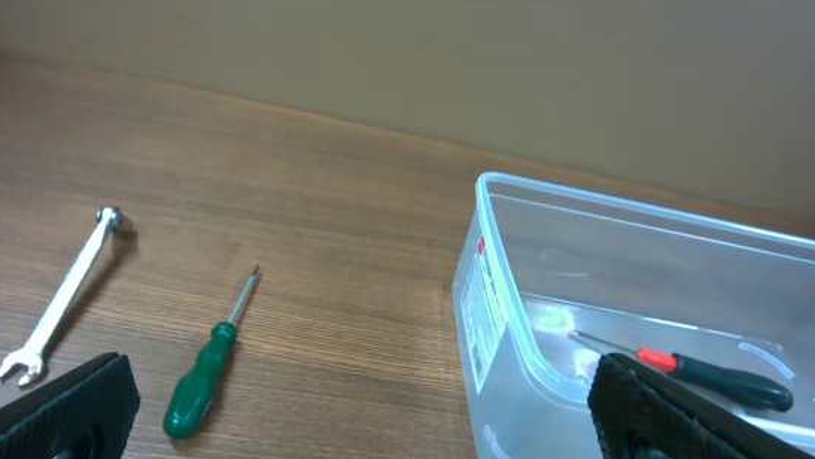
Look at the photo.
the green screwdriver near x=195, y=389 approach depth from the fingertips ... 111 millimetres
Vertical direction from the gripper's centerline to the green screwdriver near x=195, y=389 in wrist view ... down
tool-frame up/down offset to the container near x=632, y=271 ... down: 139 millimetres
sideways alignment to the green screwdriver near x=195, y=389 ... left: 88 millimetres
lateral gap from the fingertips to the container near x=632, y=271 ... right: 207 millimetres
